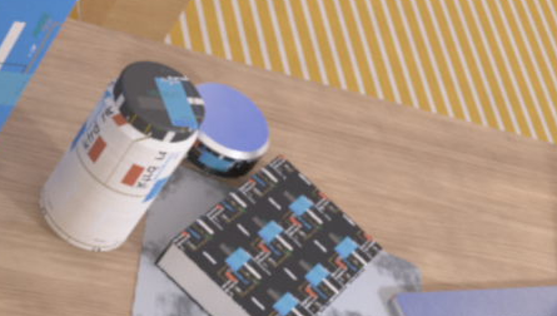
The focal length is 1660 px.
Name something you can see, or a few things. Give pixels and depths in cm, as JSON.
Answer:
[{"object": "jar", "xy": [122, 156], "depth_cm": 119.9}, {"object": "book", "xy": [268, 258], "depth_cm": 131.9}, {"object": "can", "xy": [228, 133], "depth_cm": 138.9}]

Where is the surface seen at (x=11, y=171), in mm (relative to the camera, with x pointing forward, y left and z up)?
(1288, 207, -10)

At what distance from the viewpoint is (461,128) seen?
1.632m

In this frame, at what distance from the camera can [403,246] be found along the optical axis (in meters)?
1.467

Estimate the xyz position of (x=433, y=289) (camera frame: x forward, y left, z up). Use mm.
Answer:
(1449, -135, -114)

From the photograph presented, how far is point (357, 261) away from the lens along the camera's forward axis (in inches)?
53.97

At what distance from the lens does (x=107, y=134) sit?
119.8cm

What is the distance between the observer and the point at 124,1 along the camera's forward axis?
2683 millimetres

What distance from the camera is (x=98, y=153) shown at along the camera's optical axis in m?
1.209

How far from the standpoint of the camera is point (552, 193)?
5.370 ft

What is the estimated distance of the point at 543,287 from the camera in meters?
1.506
